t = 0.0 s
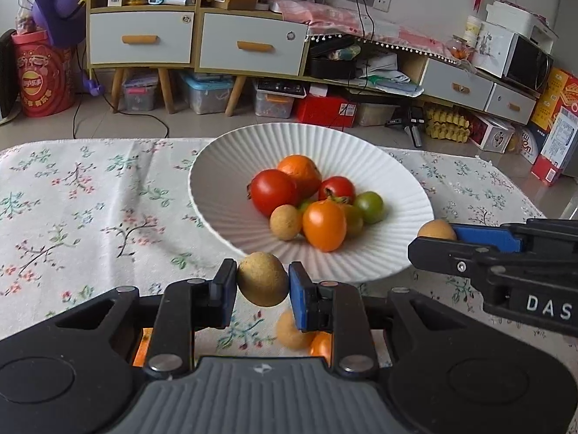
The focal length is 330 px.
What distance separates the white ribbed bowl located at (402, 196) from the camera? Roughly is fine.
From where the picture was taken, the white ribbed bowl located at (402, 196) is about 0.28 metres away.
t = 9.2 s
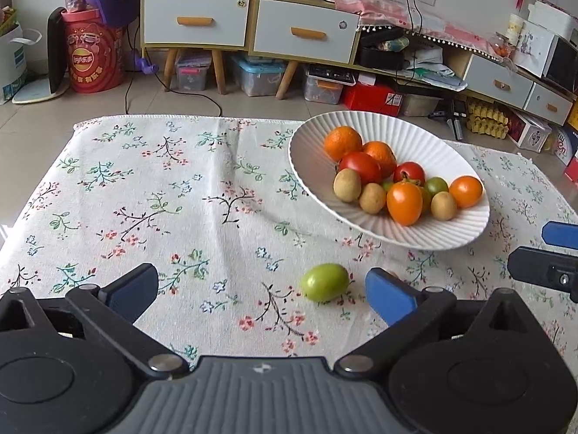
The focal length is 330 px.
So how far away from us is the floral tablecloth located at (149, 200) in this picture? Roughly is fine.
Seen from the camera, the floral tablecloth located at (149, 200) lies at a depth of 0.28 metres.
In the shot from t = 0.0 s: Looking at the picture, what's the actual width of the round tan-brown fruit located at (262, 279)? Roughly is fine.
The real width of the round tan-brown fruit located at (262, 279) is roughly 0.02 metres.
